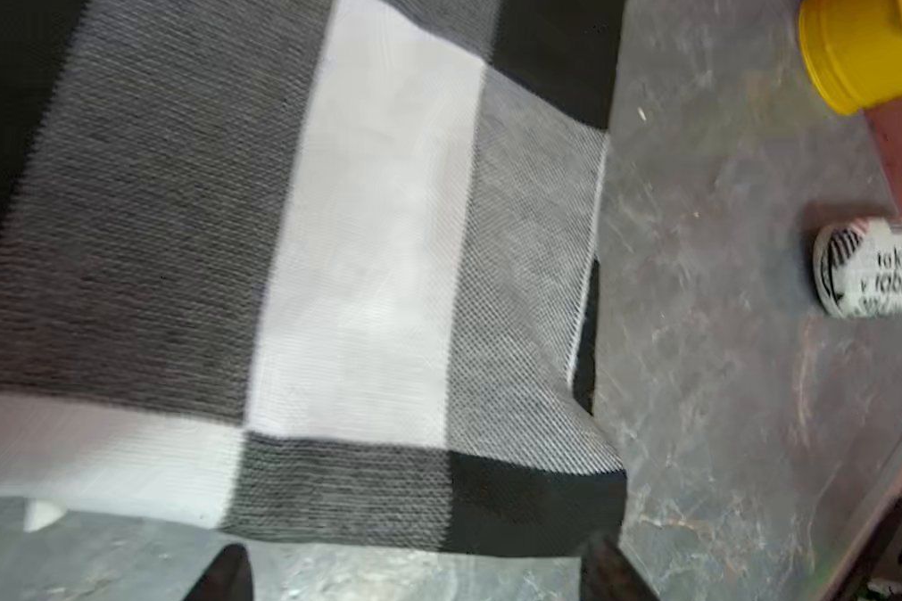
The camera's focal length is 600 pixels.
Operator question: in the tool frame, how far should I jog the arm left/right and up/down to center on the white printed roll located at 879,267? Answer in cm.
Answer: 29.8 to the right, then 10.7 down
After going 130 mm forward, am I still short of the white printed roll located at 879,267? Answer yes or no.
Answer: yes
